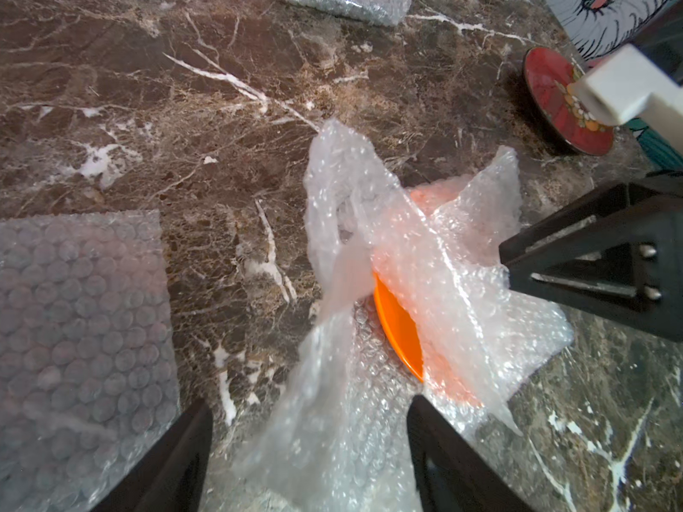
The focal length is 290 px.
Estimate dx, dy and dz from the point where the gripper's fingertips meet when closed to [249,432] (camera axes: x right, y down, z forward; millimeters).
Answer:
(-41, 43, 61)

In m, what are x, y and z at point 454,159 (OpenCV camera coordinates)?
(0.112, -0.092, 0.305)

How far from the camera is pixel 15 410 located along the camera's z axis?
115mm

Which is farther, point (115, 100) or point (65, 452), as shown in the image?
point (115, 100)

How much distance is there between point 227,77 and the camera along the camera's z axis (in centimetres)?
21.4

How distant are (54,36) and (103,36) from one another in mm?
28

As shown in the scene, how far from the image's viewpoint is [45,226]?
5.39 inches

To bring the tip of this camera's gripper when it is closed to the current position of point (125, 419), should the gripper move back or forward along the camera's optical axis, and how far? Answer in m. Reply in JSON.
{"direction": "forward", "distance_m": 0.037}

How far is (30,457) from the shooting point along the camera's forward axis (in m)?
0.114

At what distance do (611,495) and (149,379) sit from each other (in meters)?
0.358

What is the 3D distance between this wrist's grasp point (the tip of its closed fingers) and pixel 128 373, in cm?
10.7

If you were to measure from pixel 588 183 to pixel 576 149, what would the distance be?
52mm

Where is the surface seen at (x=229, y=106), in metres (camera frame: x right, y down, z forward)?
(-0.085, -0.106, 0.208)

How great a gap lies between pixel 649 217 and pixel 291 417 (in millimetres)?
200

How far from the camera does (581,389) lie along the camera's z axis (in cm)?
28.5

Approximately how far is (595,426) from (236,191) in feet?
1.151

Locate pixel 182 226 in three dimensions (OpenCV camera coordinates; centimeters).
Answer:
(-10.0, -1.7, 17.0)

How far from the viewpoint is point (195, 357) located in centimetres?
15.4

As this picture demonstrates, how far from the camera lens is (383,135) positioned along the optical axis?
0.888 feet

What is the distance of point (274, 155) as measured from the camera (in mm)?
214

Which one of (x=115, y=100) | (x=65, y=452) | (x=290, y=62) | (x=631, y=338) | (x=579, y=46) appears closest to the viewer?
(x=65, y=452)

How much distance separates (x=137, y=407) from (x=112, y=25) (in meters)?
0.239

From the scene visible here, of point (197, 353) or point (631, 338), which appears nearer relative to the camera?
point (197, 353)

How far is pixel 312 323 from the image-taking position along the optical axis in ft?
0.625

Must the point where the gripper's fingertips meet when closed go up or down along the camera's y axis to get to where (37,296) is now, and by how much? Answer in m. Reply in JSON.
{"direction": "up", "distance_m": 0.029}

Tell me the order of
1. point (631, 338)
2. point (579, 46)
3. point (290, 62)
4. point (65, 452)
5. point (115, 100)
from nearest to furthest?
1. point (65, 452)
2. point (115, 100)
3. point (290, 62)
4. point (631, 338)
5. point (579, 46)
